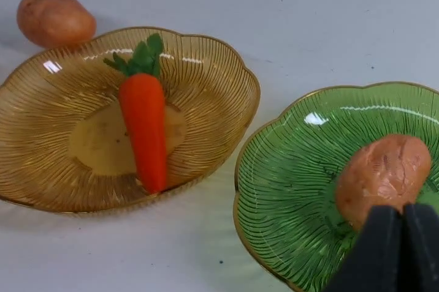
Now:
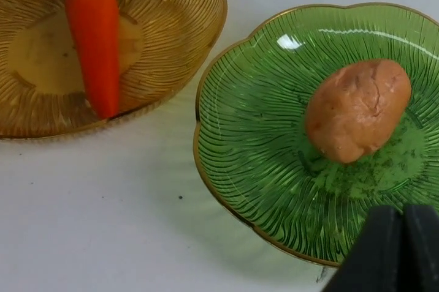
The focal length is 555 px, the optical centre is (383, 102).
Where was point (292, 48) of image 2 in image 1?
[317, 124]
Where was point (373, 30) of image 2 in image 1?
[388, 105]
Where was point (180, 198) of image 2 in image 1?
[221, 262]
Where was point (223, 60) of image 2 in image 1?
[257, 137]
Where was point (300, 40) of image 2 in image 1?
[324, 118]
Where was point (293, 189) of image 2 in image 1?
[322, 251]
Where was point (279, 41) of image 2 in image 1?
[306, 119]
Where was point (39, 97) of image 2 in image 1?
[95, 178]
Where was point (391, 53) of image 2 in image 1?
[406, 125]
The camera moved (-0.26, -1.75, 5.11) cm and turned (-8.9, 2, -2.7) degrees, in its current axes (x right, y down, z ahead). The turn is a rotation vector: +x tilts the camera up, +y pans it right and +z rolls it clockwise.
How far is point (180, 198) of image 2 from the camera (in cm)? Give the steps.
Match in image 1: (221, 262)
Lens distortion: small
Corrected for the turn = (221, 262) rotated by (8.9, -2, 2.7) degrees = (200, 165)
Parallax in y = 165 − 198 = -33 px
Pixels from centre = 165 − 102 = 63 px
Depth = (focal length × move down − pixels from centre × move ahead) / parallax = (555 × (-1.75) − 63 × 5.11) / (-33) = (-971.25 − 321.93) / (-33) = -1293.18 / (-33) = 39.2 cm
